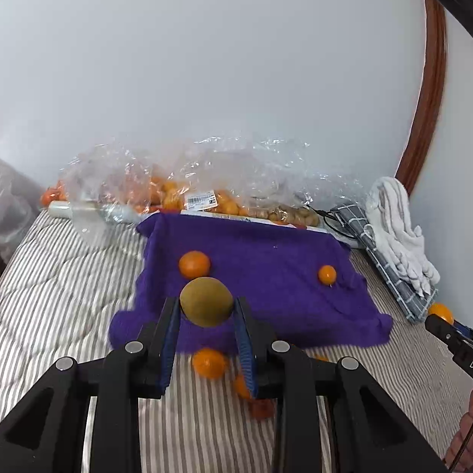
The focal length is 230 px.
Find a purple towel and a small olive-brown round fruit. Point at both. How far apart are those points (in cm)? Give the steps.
Purple towel: at (269, 264), depth ≈ 36.5 cm
Small olive-brown round fruit: at (206, 302), depth ≈ 11.2 cm
Difference across the image ≈ 10.3 cm
Depth difference = 36.5 − 11.2 = 25.3 cm
Total distance = √(difference across the image² + depth difference²) = √(10.3² + 25.3²) = 27.3 cm
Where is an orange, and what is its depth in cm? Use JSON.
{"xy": [208, 362], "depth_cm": 20.9}
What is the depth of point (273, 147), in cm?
42.1
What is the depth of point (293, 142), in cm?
40.9
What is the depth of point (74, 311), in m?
0.247
